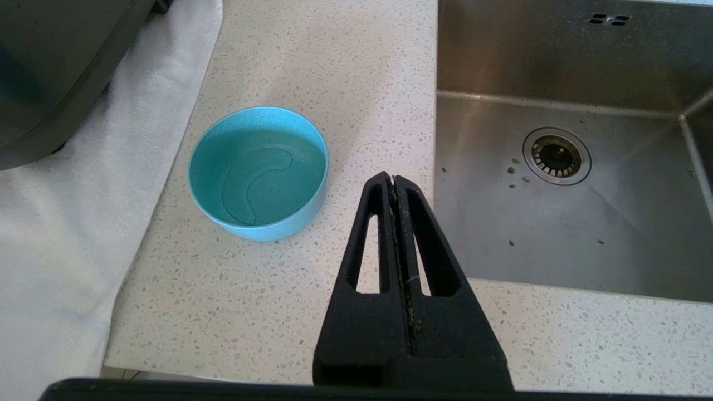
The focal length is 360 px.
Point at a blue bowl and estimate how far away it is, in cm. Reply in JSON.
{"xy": [258, 170], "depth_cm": 33.9}
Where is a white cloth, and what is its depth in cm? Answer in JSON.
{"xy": [56, 250], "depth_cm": 31.1}
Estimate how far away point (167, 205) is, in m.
0.333
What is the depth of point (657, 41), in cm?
55.0
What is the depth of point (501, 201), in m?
0.605
